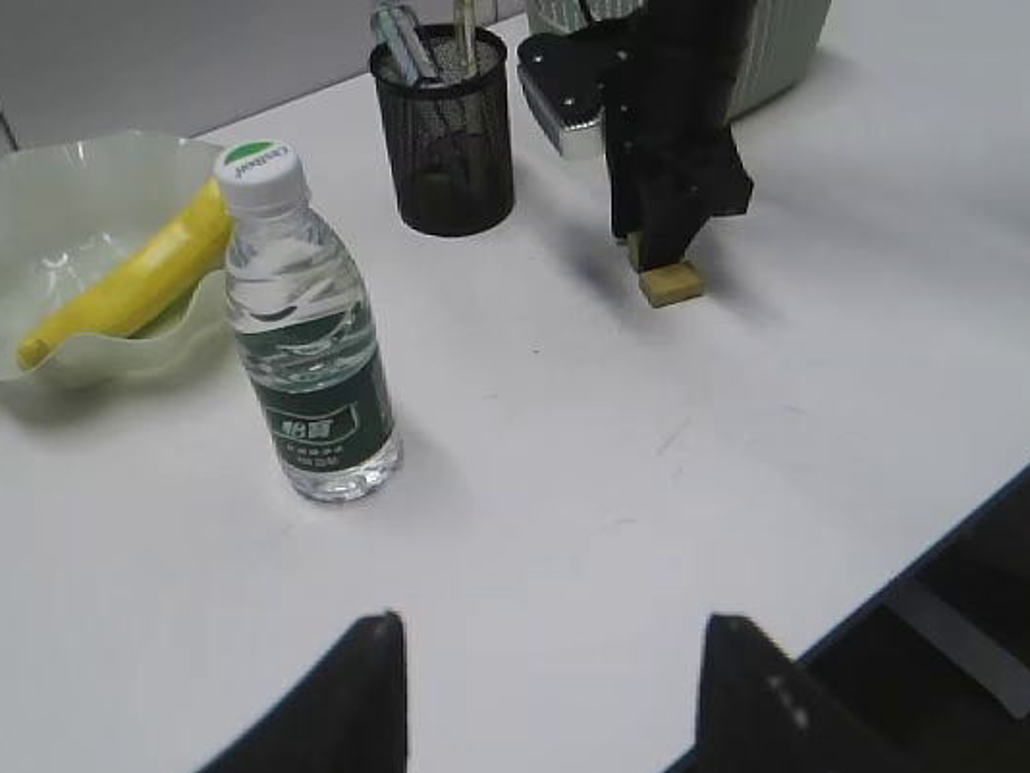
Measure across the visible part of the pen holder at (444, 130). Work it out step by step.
Actual size ≈ 7.3 cm
Edges: (384, 134), (507, 127)
Size in pixels = √((507 - 384)² + (134 - 127)²) = 123 px
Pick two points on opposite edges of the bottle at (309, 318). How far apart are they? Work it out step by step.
Actual size ≈ 5.5 cm
Edges: (235, 338), (367, 303)
Size in pixels = √((367 - 235)² + (338 - 303)²) = 137 px
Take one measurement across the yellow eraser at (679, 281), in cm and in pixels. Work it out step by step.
Actual size ≈ 3.4 cm
Edges: (643, 292), (701, 276)
Size in pixels = √((701 - 643)² + (292 - 276)²) = 60 px
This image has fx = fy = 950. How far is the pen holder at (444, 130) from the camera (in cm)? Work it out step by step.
Distance = focal length × actual size / size in pixels = 950 × 7.3 / 123 = 56.4 cm
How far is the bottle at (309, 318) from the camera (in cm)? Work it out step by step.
Distance = focal length × actual size / size in pixels = 950 × 5.5 / 137 = 38.1 cm
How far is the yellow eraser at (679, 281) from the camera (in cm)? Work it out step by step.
Distance = focal length × actual size / size in pixels = 950 × 3.4 / 60 = 53.8 cm
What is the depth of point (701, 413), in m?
0.482
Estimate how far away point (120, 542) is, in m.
0.445
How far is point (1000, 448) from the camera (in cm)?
45.6
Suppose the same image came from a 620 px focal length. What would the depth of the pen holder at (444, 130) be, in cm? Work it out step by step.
Distance = focal length × actual size / size in pixels = 620 × 7.3 / 123 = 36.8 cm
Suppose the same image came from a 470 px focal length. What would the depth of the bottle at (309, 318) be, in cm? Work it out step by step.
Distance = focal length × actual size / size in pixels = 470 × 5.5 / 137 = 18.9 cm
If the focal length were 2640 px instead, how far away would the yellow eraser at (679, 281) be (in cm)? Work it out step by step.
Distance = focal length × actual size / size in pixels = 2640 × 3.4 / 60 = 149.6 cm
